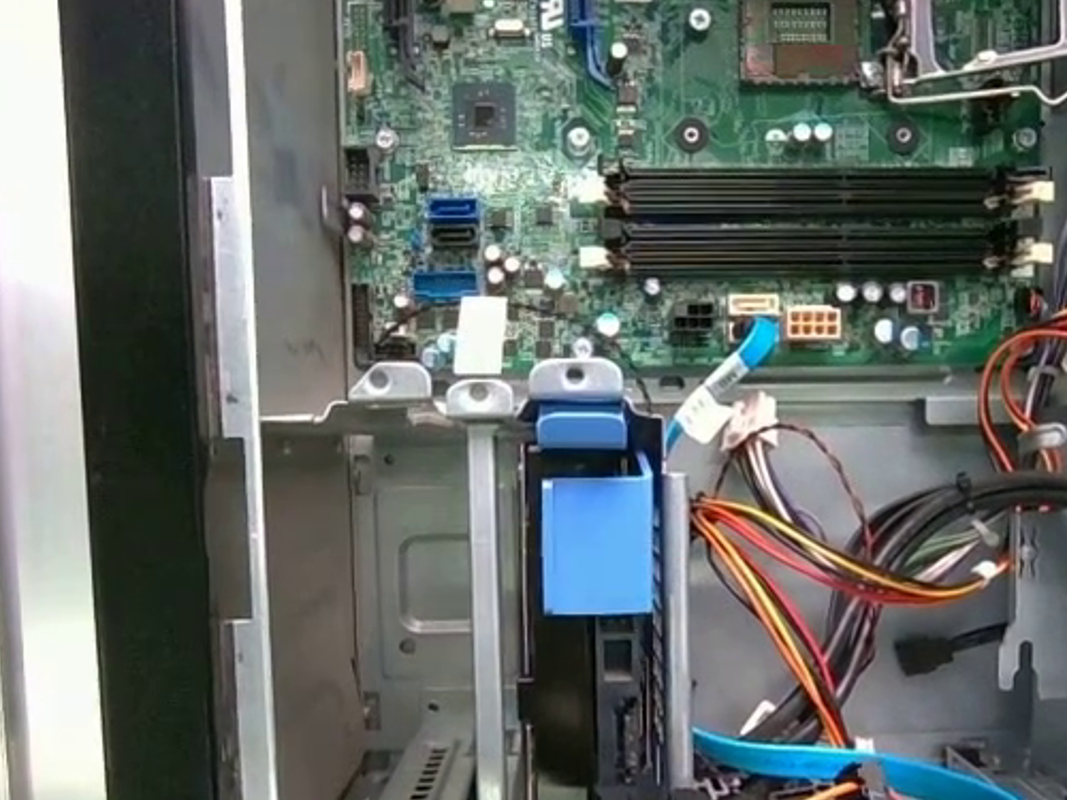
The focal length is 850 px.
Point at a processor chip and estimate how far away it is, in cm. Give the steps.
Position in the image: (801, 20)
Opposite edges: (741, 30), (858, 30)
Span in the image = 858 − 741 = 117 px
Actual span ≈ 4.1 cm
Distance = focal length × actual span ÷ span in the image = 850 × 4.1 ÷ 117 = 29.8 cm
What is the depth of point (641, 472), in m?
0.165
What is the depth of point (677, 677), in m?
0.172
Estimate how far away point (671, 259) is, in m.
0.289
